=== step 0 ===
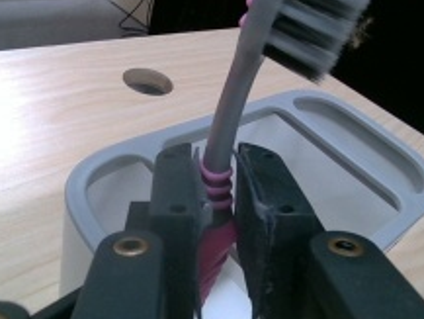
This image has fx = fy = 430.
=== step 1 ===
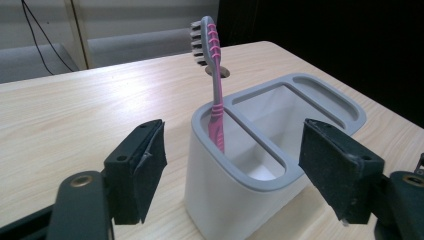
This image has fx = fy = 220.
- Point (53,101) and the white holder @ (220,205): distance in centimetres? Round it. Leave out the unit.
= 27
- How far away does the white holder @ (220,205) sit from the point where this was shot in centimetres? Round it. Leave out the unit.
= 14
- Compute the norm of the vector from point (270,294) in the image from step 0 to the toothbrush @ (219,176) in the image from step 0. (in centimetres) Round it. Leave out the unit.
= 3
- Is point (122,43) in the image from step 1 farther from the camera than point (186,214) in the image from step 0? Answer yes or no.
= yes
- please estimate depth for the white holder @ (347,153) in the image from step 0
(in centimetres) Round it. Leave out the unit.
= 18
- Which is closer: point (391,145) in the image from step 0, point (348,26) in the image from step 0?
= point (348,26) in the image from step 0
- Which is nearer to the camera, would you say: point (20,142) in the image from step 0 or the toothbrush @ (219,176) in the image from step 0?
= toothbrush @ (219,176) in the image from step 0
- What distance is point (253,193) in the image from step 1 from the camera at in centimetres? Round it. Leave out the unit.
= 12
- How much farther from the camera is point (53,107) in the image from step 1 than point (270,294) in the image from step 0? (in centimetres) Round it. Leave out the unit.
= 20
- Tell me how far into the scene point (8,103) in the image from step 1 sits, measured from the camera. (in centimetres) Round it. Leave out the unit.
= 27
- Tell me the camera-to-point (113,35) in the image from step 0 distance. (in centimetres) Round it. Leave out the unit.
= 188
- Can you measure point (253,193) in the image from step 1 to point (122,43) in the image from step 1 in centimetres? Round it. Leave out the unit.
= 187
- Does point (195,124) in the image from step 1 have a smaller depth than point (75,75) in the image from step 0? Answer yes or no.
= yes
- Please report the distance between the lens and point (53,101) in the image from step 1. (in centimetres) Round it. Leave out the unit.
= 29
